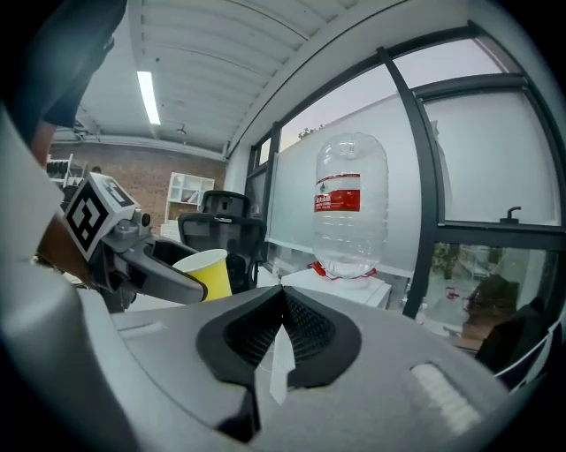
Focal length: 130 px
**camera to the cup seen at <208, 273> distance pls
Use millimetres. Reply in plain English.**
Seen from the camera, the cup seen at <208, 273> lies at a depth of 130 millimetres.

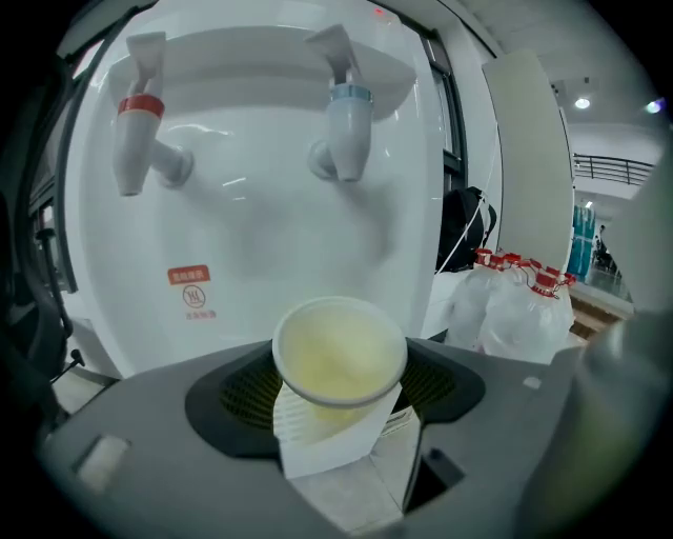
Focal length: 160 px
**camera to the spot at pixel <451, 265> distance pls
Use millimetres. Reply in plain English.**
Seen from the camera, the spot at pixel <451, 265> lies at a depth of 661 millimetres.

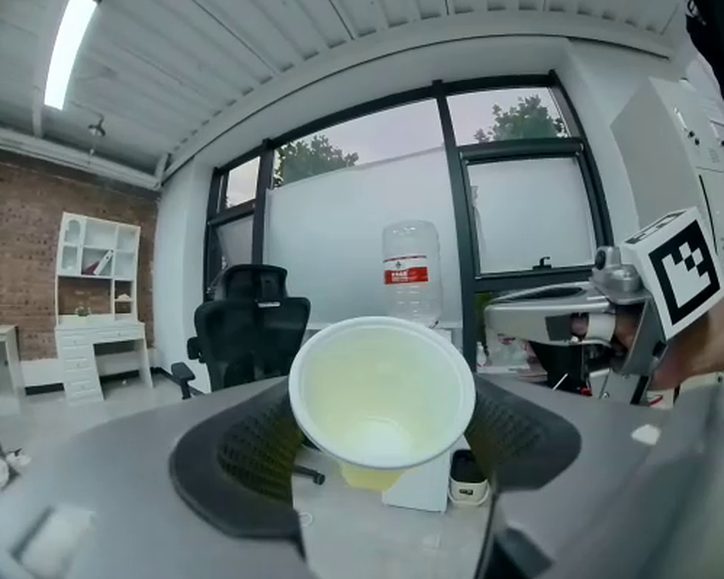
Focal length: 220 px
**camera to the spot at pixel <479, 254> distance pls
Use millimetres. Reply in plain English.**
Seen from the camera, the spot at pixel <479, 254> lies at a depth of 1182 millimetres.

